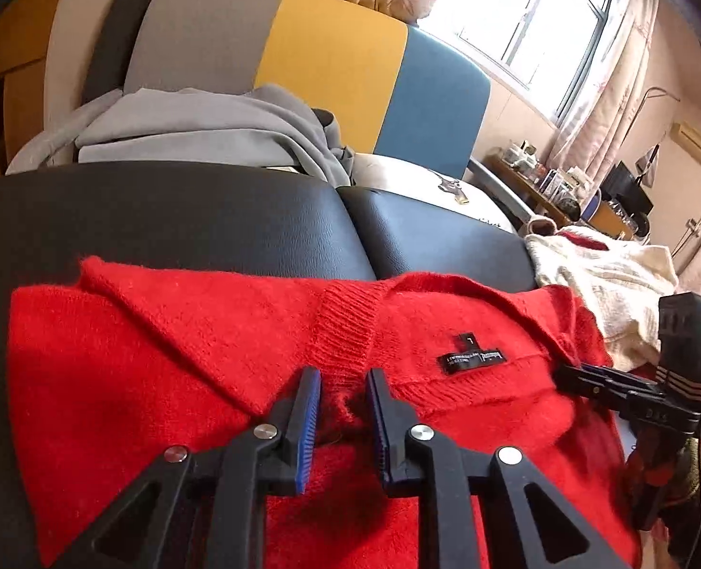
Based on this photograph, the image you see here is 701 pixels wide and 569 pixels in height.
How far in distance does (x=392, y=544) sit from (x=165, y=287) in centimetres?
14.4

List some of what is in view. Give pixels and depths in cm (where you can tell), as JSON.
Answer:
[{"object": "grey garment", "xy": [194, 127], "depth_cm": 42.2}, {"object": "black padded bench", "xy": [180, 223], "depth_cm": 19.2}, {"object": "ribbed band", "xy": [345, 328]}, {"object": "red sweater", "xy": [204, 347], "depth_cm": 10.3}, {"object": "small black label", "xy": [473, 359], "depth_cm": 14.3}]

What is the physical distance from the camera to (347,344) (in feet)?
0.414

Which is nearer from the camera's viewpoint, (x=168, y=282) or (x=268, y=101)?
(x=168, y=282)

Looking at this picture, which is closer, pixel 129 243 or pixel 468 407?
pixel 468 407

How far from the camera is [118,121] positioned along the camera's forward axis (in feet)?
1.179

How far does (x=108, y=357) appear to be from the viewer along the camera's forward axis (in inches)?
3.36

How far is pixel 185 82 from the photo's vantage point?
526 mm

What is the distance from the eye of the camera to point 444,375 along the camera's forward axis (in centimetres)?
13.3

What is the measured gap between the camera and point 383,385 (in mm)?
101

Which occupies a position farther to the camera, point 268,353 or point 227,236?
point 227,236

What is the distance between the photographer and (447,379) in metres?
0.132

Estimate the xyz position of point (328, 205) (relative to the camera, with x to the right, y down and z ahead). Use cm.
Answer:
(-2.1, -7.8, 28.0)

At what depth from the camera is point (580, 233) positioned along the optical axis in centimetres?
45.6

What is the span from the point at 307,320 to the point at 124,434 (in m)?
0.094

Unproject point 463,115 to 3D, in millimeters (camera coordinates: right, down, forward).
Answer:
(383, -568, 813)

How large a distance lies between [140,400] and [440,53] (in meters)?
1.039

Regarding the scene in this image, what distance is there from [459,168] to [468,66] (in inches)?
15.09
